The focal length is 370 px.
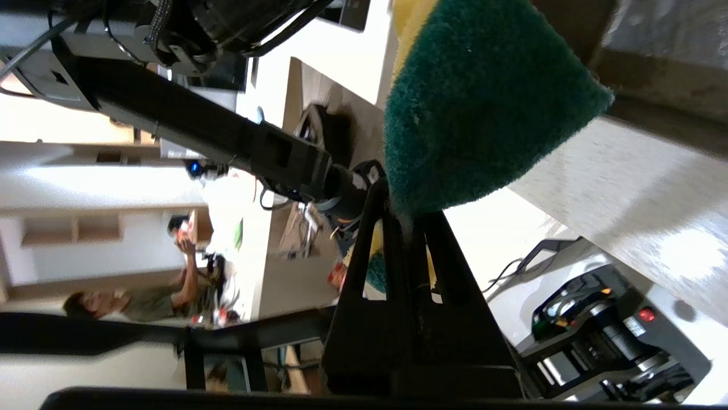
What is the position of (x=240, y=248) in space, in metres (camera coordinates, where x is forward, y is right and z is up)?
(1.617, -0.553, -0.184)

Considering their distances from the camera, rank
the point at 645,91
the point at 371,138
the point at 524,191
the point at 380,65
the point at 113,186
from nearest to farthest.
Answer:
the point at 524,191
the point at 645,91
the point at 380,65
the point at 371,138
the point at 113,186

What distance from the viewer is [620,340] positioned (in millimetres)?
878

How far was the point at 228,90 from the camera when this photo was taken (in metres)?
1.345

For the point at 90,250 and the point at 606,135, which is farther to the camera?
the point at 90,250

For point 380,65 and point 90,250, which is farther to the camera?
point 90,250

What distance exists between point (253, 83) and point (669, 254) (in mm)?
1314

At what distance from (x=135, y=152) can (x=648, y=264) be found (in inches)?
134.34

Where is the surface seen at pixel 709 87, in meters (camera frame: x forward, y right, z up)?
(0.409, 0.390, 0.135)

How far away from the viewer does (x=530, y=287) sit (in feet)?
3.485

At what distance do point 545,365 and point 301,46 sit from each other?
3.317 ft

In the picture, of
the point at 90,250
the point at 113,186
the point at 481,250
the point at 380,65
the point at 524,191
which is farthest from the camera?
the point at 90,250

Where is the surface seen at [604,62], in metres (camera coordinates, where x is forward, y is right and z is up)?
(0.504, 0.334, 0.201)

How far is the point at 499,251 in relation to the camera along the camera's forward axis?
1162 mm

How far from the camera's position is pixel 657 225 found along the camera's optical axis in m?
0.279

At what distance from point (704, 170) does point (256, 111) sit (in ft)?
4.228

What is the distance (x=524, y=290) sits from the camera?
1.082 meters

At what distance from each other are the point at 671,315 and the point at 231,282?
1603mm

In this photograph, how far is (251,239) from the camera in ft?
4.927

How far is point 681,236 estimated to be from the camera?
10.50 inches

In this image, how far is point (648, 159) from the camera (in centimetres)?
28.2

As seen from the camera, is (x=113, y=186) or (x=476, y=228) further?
(x=113, y=186)

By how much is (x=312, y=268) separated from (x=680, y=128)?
2.061m
